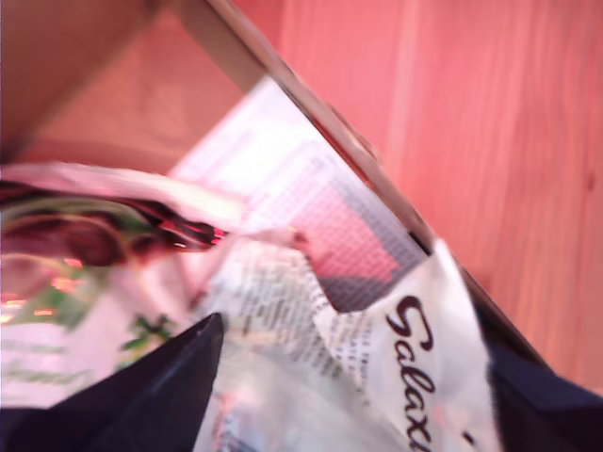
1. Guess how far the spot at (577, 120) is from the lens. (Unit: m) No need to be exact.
0.15 meters
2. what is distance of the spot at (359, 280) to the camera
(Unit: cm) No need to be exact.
17 centimeters
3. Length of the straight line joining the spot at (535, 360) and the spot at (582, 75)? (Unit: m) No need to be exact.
0.10 meters
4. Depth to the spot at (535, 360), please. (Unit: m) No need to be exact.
0.16 meters
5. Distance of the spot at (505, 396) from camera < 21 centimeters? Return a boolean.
true
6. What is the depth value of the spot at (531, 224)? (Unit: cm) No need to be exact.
16 centimeters
